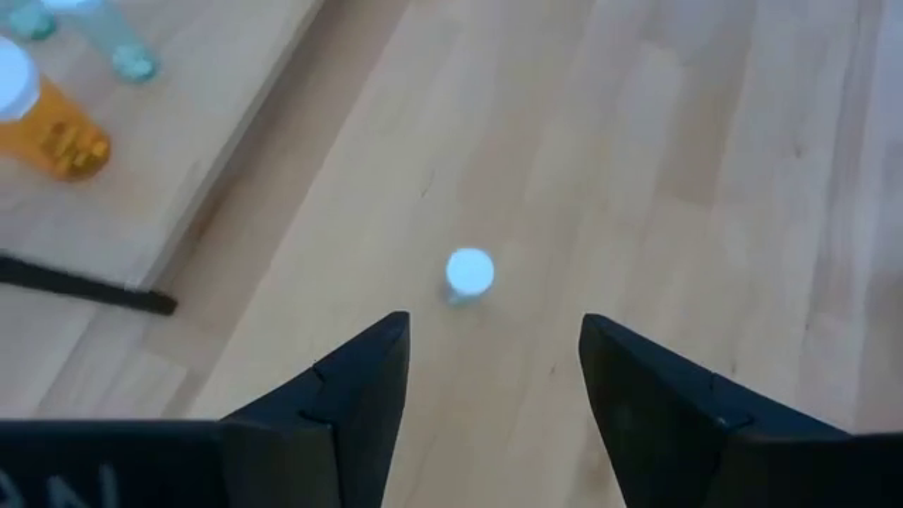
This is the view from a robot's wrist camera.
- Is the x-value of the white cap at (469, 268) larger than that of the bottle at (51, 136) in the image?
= yes
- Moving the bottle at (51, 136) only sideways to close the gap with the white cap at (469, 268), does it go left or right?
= right
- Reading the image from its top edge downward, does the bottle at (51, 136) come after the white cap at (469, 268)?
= no
